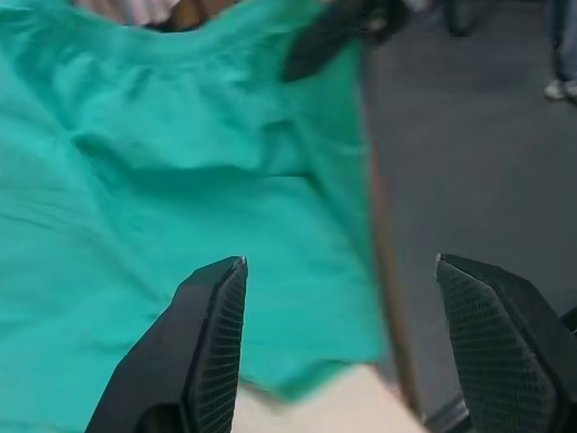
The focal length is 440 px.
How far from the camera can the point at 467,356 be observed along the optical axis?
85 millimetres

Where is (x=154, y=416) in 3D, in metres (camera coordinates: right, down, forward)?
(-0.018, 0.027, 0.059)

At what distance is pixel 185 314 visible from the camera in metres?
0.075

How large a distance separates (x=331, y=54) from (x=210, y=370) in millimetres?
268

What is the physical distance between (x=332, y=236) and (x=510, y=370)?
26.5 cm

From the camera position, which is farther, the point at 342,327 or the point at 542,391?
the point at 342,327

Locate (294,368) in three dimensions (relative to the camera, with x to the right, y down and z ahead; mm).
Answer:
(4, 99, 281)

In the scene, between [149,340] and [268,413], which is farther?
[268,413]

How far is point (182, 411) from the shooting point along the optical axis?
60mm

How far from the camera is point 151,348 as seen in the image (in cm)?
6.9

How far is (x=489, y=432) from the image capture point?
7.5cm

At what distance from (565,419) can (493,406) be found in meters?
0.018

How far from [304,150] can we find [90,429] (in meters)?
0.293

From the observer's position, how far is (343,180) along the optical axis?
12.83 inches

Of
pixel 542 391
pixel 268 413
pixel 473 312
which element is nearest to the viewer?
pixel 542 391

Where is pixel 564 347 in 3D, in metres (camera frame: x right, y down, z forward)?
(0.042, 0.020, 0.063)

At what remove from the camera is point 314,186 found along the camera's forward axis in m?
0.348

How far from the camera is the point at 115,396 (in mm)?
62

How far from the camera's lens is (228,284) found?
0.084 m

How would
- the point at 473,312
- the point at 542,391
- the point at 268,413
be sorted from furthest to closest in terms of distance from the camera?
the point at 268,413, the point at 473,312, the point at 542,391

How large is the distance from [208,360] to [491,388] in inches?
1.92

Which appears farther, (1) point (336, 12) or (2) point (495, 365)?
(1) point (336, 12)

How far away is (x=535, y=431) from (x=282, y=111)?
29.5cm
